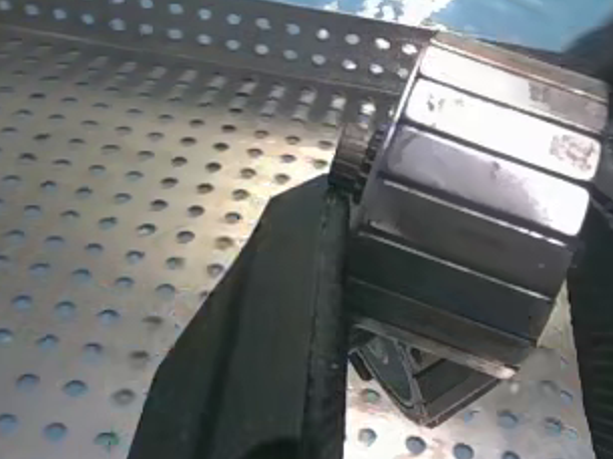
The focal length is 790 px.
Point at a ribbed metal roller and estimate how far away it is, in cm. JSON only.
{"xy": [477, 182], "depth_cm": 8.6}
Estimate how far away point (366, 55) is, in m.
0.389
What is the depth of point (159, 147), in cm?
32.8
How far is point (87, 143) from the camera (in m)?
0.323
